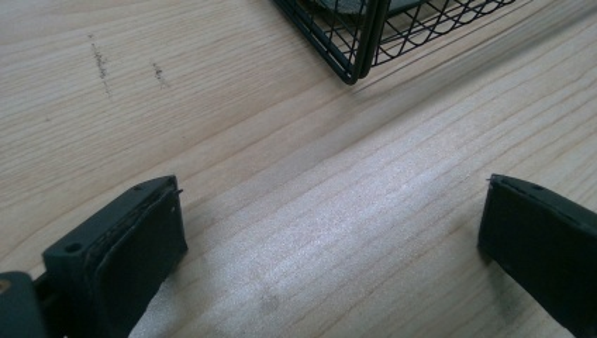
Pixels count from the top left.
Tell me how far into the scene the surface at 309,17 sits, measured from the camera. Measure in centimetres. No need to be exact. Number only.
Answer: 13
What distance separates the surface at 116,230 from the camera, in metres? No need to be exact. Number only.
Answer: 0.06
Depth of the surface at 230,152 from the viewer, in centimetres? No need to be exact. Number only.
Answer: 11
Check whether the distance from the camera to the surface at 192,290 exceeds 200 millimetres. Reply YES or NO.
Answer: NO
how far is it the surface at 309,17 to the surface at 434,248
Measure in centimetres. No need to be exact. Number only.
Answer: 11
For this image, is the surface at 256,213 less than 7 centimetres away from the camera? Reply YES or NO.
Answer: NO
